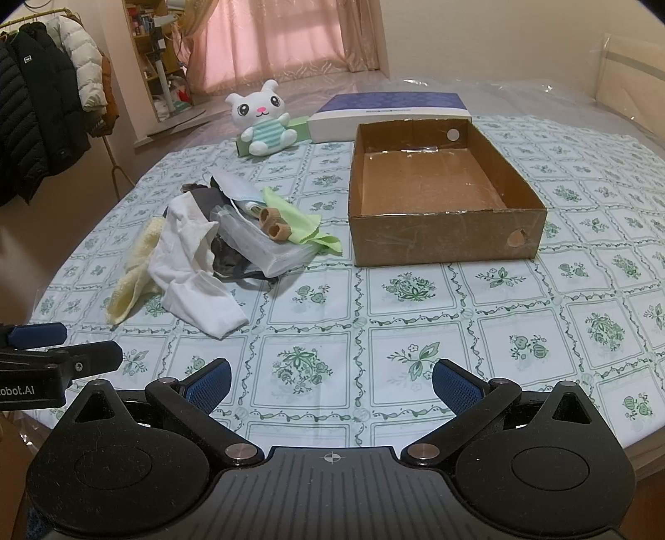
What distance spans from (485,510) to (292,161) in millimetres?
647

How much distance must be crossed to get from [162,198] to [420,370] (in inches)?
24.39

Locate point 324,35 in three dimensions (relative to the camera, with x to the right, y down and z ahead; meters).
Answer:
(-0.041, -1.710, 1.603)

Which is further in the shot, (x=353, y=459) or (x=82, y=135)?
(x=82, y=135)

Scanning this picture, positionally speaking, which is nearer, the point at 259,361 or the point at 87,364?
the point at 87,364

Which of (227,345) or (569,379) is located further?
(227,345)

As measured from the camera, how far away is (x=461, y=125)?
499 mm

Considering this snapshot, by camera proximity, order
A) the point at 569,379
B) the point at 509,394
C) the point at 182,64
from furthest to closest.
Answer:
1. the point at 182,64
2. the point at 569,379
3. the point at 509,394

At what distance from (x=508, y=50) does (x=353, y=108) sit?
1.142 meters

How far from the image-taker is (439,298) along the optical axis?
0.289 m

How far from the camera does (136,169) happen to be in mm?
1544

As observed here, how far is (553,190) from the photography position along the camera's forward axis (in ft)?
1.287

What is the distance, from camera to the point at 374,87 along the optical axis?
1047 millimetres

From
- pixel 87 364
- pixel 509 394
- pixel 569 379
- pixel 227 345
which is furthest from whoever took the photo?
pixel 227 345

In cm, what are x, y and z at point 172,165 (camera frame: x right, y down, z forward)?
(-43.6, -33.7, 73.4)

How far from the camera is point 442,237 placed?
301 mm

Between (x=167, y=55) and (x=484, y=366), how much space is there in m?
2.467

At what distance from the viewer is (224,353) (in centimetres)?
28.8

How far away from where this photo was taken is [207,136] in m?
0.892

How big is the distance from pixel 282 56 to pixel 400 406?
2.278 meters

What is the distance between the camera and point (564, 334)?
0.229 meters

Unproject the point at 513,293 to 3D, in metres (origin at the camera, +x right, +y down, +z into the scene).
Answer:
(0.183, 0.005, 0.274)

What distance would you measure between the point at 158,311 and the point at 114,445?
1.107 feet
